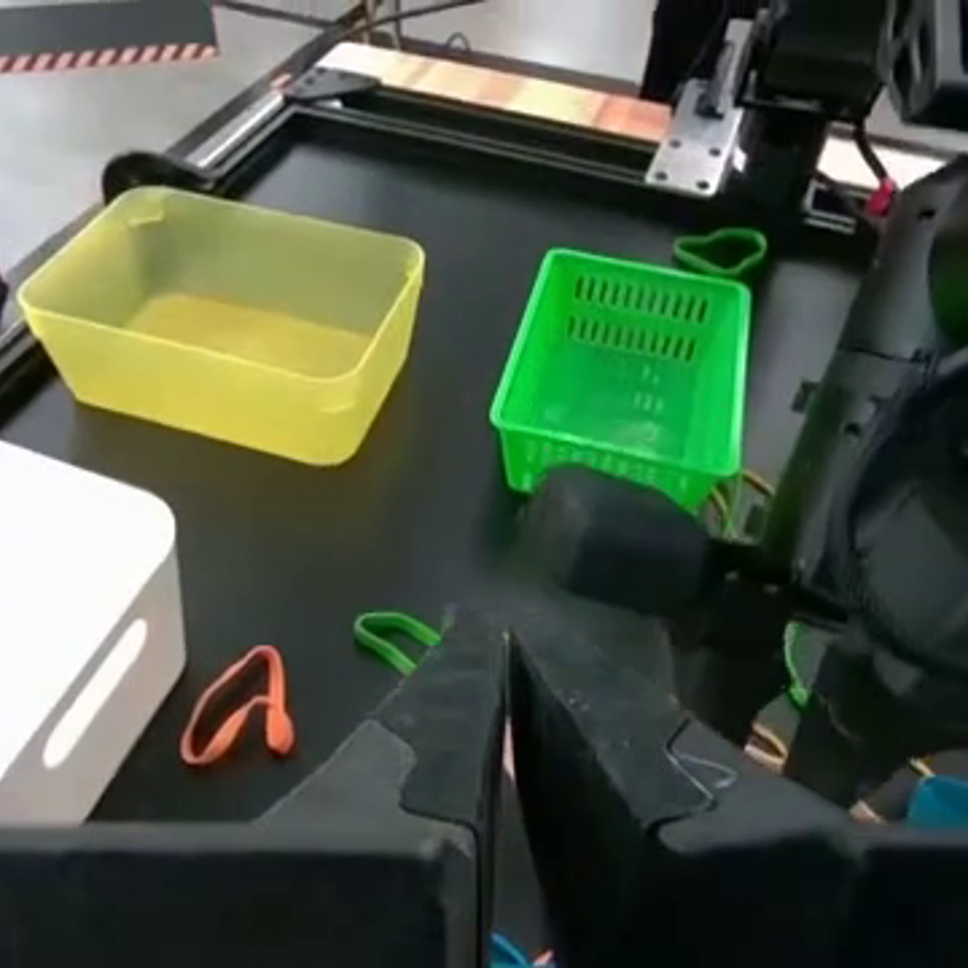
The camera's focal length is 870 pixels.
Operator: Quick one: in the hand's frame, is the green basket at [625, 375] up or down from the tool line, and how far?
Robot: Go 5.3 cm down.
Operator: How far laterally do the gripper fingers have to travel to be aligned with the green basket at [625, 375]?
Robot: It's 10.2 cm to the right.
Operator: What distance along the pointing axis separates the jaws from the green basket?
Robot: 39.9 cm in the pointing direction.
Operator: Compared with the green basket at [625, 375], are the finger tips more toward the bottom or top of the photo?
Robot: The finger tips are closer to the bottom edge than the green basket at [625, 375].
